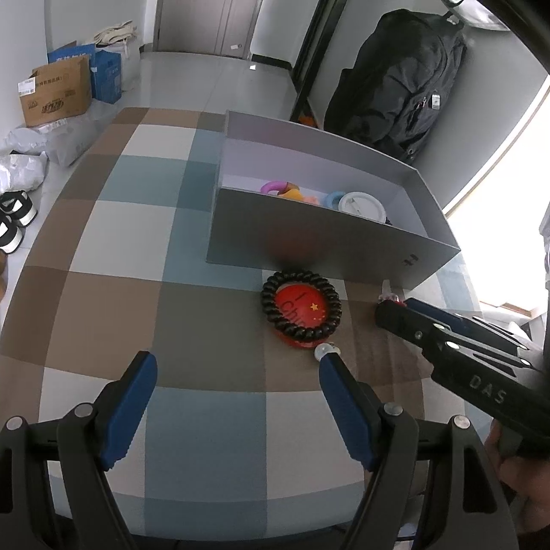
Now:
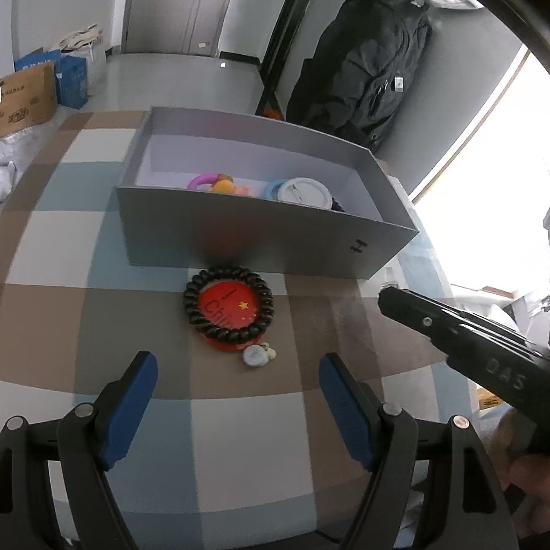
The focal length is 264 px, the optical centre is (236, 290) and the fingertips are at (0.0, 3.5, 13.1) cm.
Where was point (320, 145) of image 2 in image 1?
[374, 162]
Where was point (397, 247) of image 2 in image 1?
[441, 263]
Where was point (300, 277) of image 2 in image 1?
[358, 284]
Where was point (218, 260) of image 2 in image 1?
[288, 264]
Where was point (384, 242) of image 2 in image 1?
[430, 257]
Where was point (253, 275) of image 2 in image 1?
[322, 280]
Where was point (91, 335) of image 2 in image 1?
[168, 328]
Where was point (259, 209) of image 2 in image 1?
[328, 219]
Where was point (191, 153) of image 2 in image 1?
[260, 160]
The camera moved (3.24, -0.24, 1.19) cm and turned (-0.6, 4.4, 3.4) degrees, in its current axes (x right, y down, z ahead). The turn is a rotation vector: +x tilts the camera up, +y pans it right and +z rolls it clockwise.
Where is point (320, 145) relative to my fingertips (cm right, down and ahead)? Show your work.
Match in image 1: (374, 162)
Lens distortion: too large to triangulate
Depth ≈ 18.4 cm
Right of the camera ≈ 6.9 cm
Down from the camera ≈ -11.8 cm
Offset = (right, down, depth) − fingertips = (6.9, -11.8, 18.4) − (0.0, 3.5, 13.1) = (6.9, -15.3, 5.3) cm
Between the fingers? no
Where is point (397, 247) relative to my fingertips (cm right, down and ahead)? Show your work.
Match in image 1: (441, 263)
Lens distortion: too large to triangulate
Depth ≈ 15.6 cm
Right of the camera ≈ 11.1 cm
Down from the camera ≈ -2.9 cm
Offset = (right, down, depth) − fingertips = (11.1, -2.9, 15.6) − (0.0, 3.5, 13.1) = (11.1, -6.4, 2.5) cm
Between the fingers? no
